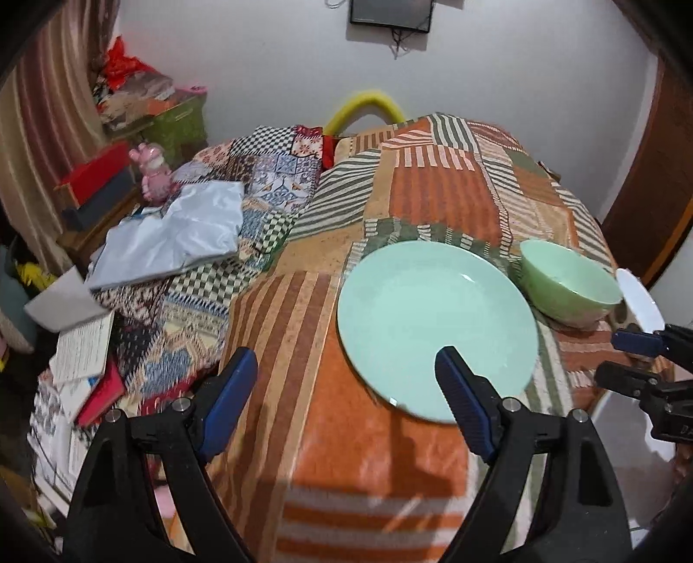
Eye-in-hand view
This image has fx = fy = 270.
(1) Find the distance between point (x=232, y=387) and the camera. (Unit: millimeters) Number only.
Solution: 83
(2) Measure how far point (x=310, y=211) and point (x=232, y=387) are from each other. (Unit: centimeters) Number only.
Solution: 38.3
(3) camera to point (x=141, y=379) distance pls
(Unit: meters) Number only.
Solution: 0.347
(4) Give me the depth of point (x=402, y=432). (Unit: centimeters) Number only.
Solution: 15.5
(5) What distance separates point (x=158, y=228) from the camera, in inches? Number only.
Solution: 20.7
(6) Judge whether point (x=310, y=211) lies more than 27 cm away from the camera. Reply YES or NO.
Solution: YES.
